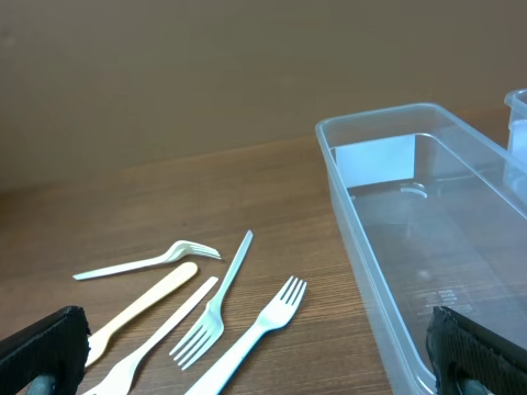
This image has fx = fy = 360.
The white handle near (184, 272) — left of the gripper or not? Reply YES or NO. YES
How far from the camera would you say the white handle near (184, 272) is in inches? Approximately 14.4 inches
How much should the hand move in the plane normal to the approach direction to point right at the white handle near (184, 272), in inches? 3.0 inches left, then 6.2 inches down
